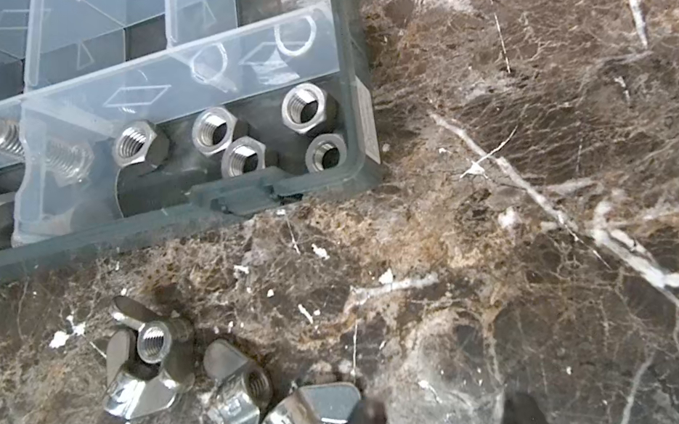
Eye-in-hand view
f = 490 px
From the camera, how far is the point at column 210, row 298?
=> Approximately 27 cm
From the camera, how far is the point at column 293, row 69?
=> Approximately 25 cm
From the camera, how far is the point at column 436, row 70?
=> Approximately 24 cm
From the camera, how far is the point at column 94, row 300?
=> Approximately 30 cm
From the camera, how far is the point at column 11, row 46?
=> Approximately 32 cm
